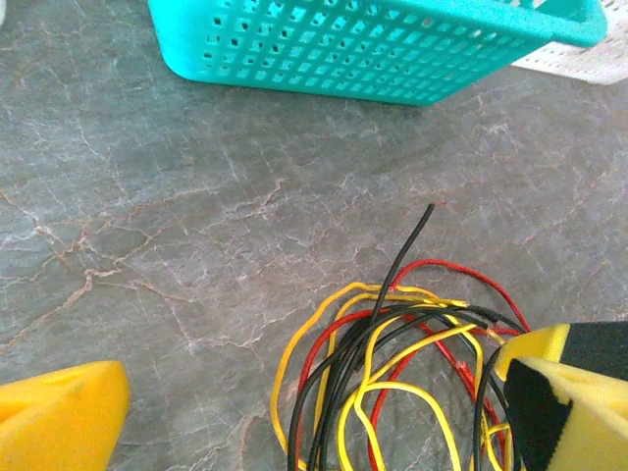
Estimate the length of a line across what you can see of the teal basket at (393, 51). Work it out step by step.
Physical size ≈ 20.1 cm
Opposite edges: (162, 52), (529, 52)
Apparent size = 529 - 162 = 367 px
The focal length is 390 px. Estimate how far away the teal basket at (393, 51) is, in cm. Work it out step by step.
Distance = focal length * physical size / apparent size = 390 * 20.1 / 367 = 21.4 cm
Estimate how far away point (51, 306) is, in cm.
15.8
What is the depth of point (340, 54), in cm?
20.3
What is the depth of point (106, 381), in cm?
8.7
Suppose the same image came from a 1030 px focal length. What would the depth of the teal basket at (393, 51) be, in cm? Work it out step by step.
Distance = focal length * physical size / apparent size = 1030 * 20.1 / 367 = 56.4 cm
